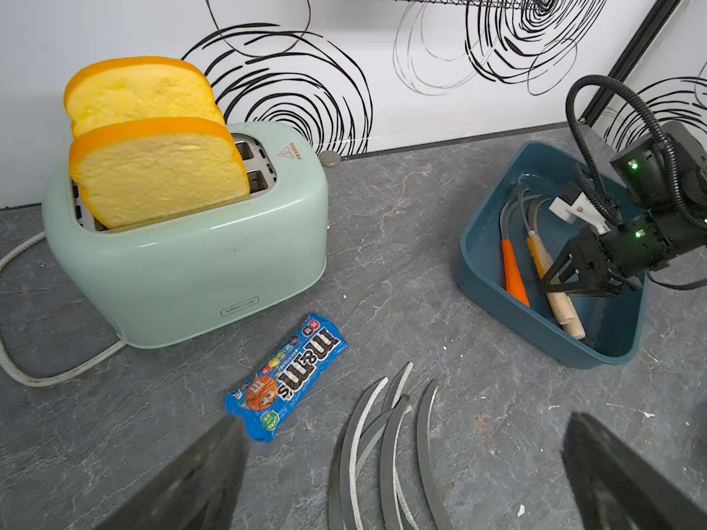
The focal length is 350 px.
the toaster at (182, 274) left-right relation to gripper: Left.
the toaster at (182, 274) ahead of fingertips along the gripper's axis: 0.185 m.
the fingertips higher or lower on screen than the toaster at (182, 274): Lower.
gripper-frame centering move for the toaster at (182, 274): 0.188 m left, 0.076 m down.
